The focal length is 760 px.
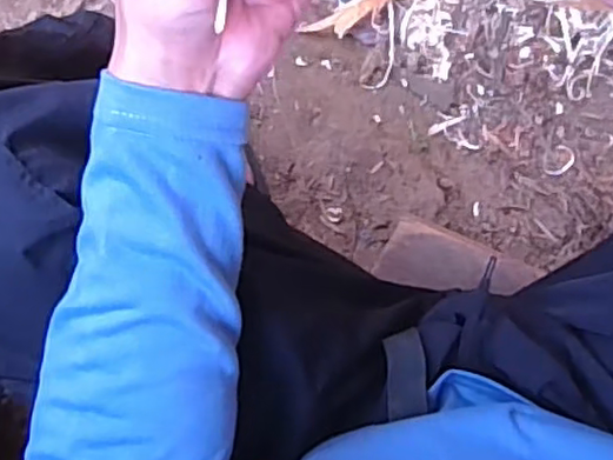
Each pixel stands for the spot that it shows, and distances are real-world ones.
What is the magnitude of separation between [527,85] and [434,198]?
168 millimetres

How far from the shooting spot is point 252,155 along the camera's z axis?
79.1cm

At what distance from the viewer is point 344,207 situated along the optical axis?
30.61 inches

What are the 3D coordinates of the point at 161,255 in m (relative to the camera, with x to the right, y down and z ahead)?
(-0.058, 0.010, 0.307)

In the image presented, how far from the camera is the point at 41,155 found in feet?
1.063

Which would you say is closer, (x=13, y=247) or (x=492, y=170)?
(x=13, y=247)

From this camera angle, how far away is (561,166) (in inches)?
32.43

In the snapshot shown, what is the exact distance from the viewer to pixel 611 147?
82.0 centimetres

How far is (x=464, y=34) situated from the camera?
816mm

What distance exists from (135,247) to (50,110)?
0.262ft

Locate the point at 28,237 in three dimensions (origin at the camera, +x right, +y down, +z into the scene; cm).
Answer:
(-11.7, 0.3, 32.0)

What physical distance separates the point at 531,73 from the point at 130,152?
24.74 inches

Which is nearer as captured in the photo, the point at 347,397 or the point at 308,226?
the point at 347,397

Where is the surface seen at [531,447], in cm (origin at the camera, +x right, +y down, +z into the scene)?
(11.9, 11.5, 40.2)

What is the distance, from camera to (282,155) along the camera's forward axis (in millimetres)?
782

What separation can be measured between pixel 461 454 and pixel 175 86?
0.791ft

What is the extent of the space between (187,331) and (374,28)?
56.3 centimetres

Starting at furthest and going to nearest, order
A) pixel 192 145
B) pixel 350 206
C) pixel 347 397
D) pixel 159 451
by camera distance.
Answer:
pixel 350 206, pixel 347 397, pixel 159 451, pixel 192 145

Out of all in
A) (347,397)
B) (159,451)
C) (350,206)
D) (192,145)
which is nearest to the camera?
(192,145)

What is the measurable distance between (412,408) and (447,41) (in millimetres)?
488

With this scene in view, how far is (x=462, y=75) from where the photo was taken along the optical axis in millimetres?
826

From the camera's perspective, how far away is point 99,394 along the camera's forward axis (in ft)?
1.049

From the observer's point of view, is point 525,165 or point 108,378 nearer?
point 108,378
